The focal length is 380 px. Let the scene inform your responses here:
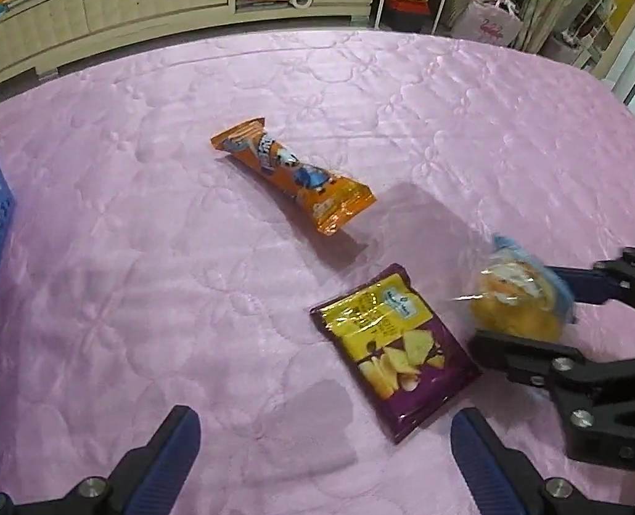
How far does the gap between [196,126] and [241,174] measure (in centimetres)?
6.5

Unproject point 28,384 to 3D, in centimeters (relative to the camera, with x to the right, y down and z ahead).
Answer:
(-14.7, 5.8, 14.2)

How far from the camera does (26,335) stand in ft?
0.512

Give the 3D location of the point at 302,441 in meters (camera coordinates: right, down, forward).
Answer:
(-0.007, 0.077, 0.145)

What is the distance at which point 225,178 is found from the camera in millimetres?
226

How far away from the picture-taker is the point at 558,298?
0.153m

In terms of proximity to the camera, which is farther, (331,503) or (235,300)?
(235,300)

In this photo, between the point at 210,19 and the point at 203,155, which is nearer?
the point at 203,155

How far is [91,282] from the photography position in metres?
0.178

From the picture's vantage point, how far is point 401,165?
0.250 m

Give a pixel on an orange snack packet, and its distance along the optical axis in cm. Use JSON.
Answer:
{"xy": [293, 174], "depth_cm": 19.8}

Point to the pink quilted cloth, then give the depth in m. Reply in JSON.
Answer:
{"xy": [194, 276], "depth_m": 0.186}

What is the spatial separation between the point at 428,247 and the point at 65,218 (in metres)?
0.223

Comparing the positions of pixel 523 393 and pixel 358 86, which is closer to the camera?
pixel 523 393

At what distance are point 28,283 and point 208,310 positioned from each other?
0.383 feet

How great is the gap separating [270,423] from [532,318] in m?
0.127

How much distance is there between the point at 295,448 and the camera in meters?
0.143

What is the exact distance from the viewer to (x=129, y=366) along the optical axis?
0.155m

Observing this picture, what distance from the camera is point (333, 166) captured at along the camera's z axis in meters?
0.241
